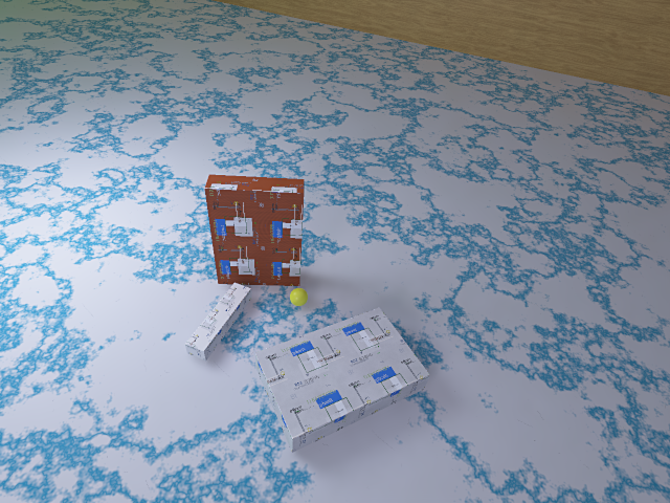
Q1. Please determine how far apart the surface at (x=372, y=370) and the box at (x=219, y=322) are. Answer in cm. Format: JSON
A1. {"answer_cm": 34}

Q2. which is deeper the surface at (x=9, y=290) or the surface at (x=280, y=399)
Format: JSON
A2. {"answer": "surface at (x=9, y=290)"}

Q3. The surface at (x=593, y=296): less than 60 centimetres from camera? Format: JSON
A3. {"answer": false}

Q4. In this photo, does the box at (x=219, y=322) lie less than 40 centimetres from the point the shot was taken from? Format: JSON
A4. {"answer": false}

Q5. What's the camera depth reading for the surface at (x=389, y=397)? Answer in cm. Format: JSON
A5. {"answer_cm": 80}

Q6. How far does the surface at (x=235, y=249) lie from the point of view of this shot? Answer in cm. Format: JSON
A6. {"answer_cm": 95}

Q7. Need depth of the surface at (x=15, y=52) from the camera. Answer in cm. Format: JSON
A7. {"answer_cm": 199}

